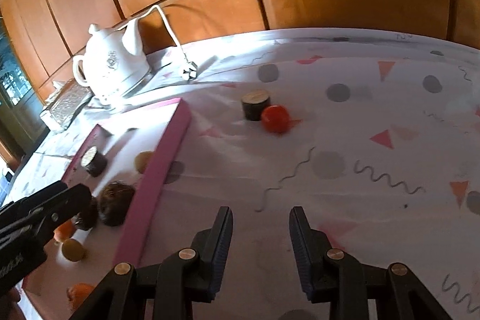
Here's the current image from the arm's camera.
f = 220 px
<question>camera to the small cylinder at (94, 161) distance pls
Report lengths in centimetres.</question>
<answer>22.9 centimetres.</answer>
<question>Tell me the distance between the camera and the pink-edged tray. Report lengths in centimetres.</question>
<answer>27.5 centimetres.</answer>
<question>How wide is the red fruit at (276, 120), so I know how far to open the claw? Report lengths in centimetres.</question>
<answer>3.0 centimetres.</answer>
<question>What depth would a depth sensor at the camera report for the red fruit at (276, 120)? Report lengths in centimetres.</question>
<answer>21.8 centimetres.</answer>
